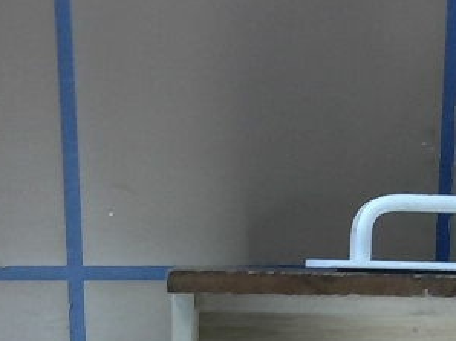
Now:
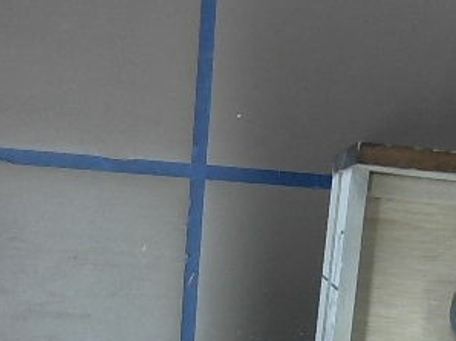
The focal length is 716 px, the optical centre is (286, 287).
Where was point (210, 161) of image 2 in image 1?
[86, 261]
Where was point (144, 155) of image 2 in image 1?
[18, 260]
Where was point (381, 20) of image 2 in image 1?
[250, 105]
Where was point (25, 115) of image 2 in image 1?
out of view
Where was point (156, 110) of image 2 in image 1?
[26, 215]
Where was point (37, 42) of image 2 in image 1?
out of view
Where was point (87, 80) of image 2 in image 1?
out of view
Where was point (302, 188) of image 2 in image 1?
hidden
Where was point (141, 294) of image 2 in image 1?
out of view
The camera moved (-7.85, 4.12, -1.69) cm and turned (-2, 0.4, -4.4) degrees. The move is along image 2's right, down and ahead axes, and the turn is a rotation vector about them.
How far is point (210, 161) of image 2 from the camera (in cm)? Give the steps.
Same point in image 1: (86, 261)
Lens distortion: small
Corrected for the turn = (86, 261) rotated by (2, -0.4, 4.4) degrees = (84, 220)
Disparity in x = 84 − 210 = -126 px
Pixels from centre = 84 − 286 = -202 px
Depth = (focal length × move right − pixels from centre × move ahead) ÷ disparity = (716 × (-7.85) − (-202) × (-1.69)) ÷ (-126) = (-5620.6 − 341.38) ÷ (-126) = -5961.98 ÷ (-126) = 47.3 cm
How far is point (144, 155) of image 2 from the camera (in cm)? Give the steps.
Same point in image 1: (18, 260)
Lens distortion: small
Corrected for the turn = (18, 260) rotated by (2, -0.4, 4.4) degrees = (15, 214)
Disparity in x = 15 − 144 = -129 px
Pixels from centre = 15 − 286 = -271 px
Depth = (focal length × move right − pixels from centre × move ahead) ÷ disparity = (716 × (-7.85) − (-271) × (-1.69)) ÷ (-129) = (-5620.6 − 457.99) ÷ (-129) = -6078.59 ÷ (-129) = 47.1 cm
